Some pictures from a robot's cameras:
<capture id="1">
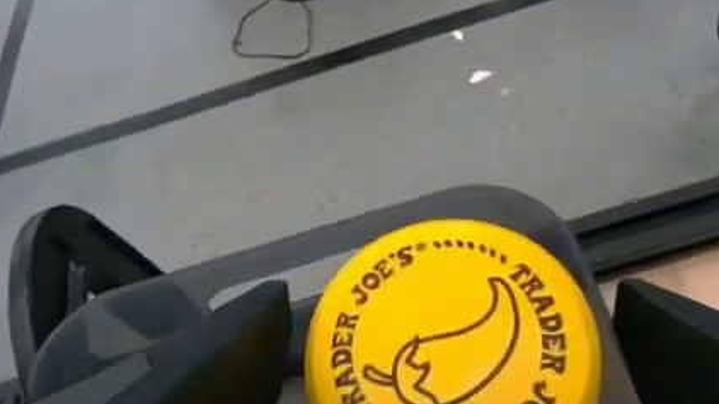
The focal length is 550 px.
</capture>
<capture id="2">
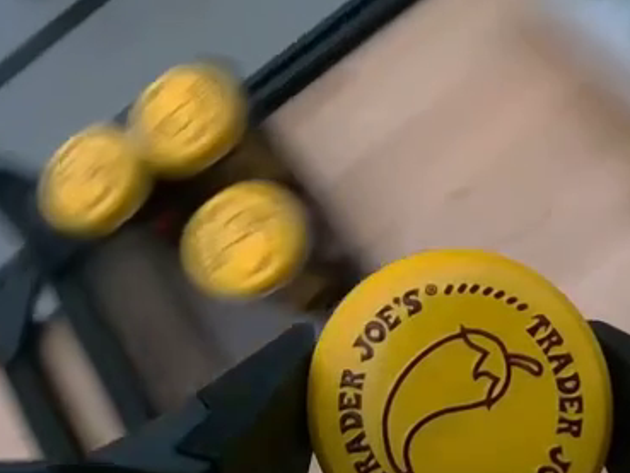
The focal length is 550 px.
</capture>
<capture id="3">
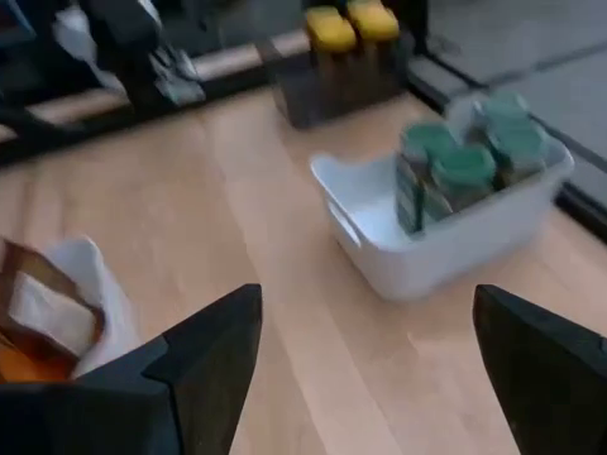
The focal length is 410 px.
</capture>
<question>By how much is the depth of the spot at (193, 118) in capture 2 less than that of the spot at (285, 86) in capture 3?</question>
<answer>25.6 centimetres.</answer>
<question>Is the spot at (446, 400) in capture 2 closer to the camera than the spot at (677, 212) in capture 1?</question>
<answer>Yes.</answer>
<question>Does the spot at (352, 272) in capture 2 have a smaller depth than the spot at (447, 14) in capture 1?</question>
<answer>Yes.</answer>
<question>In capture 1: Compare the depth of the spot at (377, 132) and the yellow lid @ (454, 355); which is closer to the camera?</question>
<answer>The yellow lid @ (454, 355).</answer>
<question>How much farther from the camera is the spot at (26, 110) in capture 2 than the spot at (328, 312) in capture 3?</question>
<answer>122.1 centimetres.</answer>
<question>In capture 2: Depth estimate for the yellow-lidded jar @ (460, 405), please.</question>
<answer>7.9 centimetres.</answer>
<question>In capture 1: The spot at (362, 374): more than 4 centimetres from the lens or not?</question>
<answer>Yes.</answer>
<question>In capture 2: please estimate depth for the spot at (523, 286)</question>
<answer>8.2 centimetres.</answer>
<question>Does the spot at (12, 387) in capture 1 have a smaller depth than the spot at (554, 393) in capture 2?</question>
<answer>No.</answer>
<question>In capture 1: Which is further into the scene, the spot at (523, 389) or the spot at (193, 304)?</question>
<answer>The spot at (193, 304).</answer>
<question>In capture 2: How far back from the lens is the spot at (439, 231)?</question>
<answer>33.7 centimetres.</answer>
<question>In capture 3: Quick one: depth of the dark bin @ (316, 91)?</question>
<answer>53.3 centimetres.</answer>
